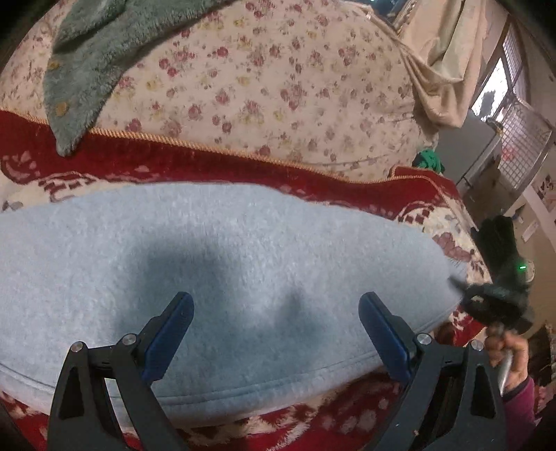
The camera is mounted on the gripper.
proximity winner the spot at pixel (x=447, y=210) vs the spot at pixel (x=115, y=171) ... The spot at pixel (x=115, y=171)
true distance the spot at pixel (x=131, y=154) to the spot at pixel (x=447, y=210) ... 78.7 centimetres
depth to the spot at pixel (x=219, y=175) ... 36.5 centimetres
